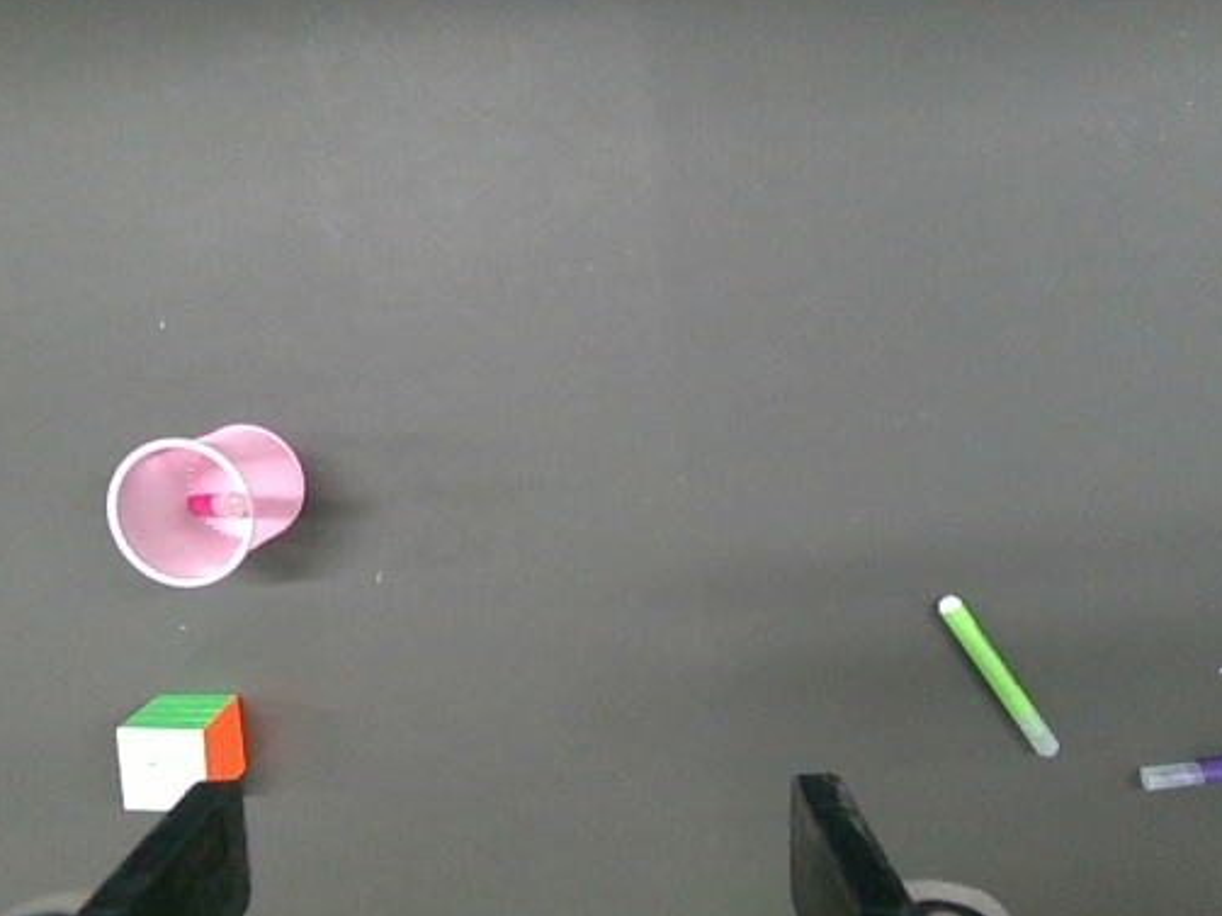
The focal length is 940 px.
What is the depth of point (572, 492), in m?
0.636
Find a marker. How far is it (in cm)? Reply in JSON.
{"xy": [953, 611], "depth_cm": 62.3}
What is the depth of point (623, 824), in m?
0.677
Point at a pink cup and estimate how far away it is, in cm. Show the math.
Position in the image: (193, 501)
Endpoints: (109, 527), (305, 488)
Apparent span = √((305 − 109)² + (527 − 488)²) = 200 px
True span ≈ 12.3 cm
Distance = focal length × true span ÷ apparent span = 940 × 12.3 ÷ 200 = 57.8 cm
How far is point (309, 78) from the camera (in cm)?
59.8
